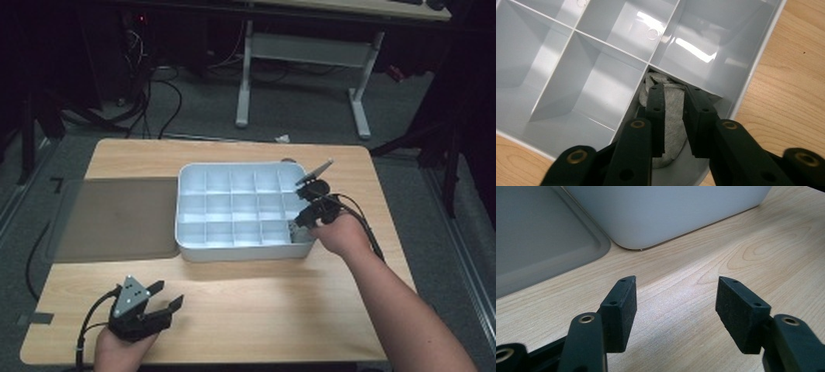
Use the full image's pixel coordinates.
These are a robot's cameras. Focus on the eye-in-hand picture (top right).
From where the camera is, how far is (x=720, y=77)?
0.480 feet

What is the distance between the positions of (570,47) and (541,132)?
0.216 feet

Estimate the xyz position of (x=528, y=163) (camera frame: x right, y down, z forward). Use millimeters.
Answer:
(-140, 75, 177)

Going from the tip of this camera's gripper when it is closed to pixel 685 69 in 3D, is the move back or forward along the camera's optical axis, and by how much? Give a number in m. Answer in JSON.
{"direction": "forward", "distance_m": 0.064}

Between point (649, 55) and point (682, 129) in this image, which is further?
point (649, 55)

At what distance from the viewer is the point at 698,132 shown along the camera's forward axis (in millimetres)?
74

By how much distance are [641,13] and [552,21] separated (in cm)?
8.6

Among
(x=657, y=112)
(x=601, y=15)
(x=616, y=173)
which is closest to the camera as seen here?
(x=616, y=173)

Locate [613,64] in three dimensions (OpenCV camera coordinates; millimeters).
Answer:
(-49, -30, 177)

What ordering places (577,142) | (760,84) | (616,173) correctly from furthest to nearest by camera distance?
(760,84) → (577,142) → (616,173)

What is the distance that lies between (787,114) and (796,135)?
0.023 metres

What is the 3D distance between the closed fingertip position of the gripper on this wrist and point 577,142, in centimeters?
8.0

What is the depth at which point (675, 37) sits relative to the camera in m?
0.178

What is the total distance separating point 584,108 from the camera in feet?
0.577

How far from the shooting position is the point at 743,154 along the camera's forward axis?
0.176 feet

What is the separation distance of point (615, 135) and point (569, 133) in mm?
53

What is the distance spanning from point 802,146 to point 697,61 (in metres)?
0.139

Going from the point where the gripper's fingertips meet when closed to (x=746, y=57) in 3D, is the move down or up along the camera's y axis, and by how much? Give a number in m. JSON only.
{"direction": "up", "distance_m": 0.030}

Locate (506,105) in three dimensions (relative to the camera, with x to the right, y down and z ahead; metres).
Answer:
(-0.120, 0.010, 0.130)

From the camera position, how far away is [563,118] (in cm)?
15.5

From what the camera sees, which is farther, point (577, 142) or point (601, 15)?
point (601, 15)

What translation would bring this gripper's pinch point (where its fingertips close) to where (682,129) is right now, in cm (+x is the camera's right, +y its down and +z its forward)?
(1.0, 2.5, 3.1)

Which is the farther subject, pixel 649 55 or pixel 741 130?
pixel 649 55

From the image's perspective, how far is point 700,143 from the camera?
7.6cm

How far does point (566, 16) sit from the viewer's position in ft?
0.591

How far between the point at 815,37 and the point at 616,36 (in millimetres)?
211

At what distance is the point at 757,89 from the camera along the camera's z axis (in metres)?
0.176
